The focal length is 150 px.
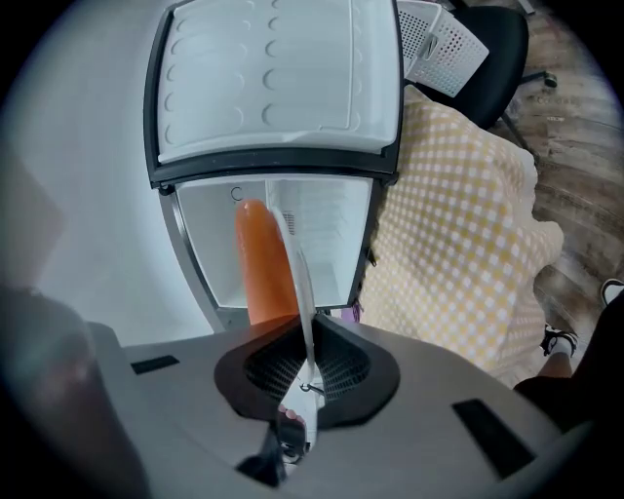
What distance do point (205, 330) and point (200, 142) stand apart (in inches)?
85.83

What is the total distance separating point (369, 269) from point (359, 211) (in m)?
0.149

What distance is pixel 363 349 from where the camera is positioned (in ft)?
0.199

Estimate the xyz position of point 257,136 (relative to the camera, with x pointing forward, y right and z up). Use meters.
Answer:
(0.157, -0.071, 0.141)

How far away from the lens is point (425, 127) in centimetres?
14.9

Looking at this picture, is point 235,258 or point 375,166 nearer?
point 375,166

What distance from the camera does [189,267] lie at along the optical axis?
1157mm

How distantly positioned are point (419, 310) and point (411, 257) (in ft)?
0.284

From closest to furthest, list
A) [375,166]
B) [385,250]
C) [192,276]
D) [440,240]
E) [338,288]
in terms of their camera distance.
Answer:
[440,240], [375,166], [385,250], [338,288], [192,276]

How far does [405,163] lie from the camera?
212 millimetres

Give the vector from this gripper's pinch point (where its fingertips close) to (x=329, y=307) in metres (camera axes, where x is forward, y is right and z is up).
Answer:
(0.336, 0.057, -0.139)

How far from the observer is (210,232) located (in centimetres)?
34.4

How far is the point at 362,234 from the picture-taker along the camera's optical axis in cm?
32.4

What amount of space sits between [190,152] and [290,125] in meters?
0.144

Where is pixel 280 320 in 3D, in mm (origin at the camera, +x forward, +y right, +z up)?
(97, -23, -52)

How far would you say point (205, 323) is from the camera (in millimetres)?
1399

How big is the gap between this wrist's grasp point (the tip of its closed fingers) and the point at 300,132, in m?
0.202

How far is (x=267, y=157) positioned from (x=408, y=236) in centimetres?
25.1

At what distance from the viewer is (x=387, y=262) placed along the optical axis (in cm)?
28.8

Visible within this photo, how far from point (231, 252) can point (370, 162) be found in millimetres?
468

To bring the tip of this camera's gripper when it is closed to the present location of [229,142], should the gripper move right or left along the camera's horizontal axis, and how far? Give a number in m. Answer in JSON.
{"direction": "left", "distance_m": 0.102}

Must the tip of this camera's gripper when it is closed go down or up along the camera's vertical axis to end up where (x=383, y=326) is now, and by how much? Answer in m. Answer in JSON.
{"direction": "down", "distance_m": 0.130}

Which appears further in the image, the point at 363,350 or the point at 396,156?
the point at 396,156

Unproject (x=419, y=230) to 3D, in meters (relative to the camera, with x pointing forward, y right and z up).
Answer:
(0.198, 0.165, 0.025)

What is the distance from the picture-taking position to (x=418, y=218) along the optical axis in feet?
0.652

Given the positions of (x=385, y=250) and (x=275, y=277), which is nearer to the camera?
(x=275, y=277)

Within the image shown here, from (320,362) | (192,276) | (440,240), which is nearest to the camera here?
(320,362)
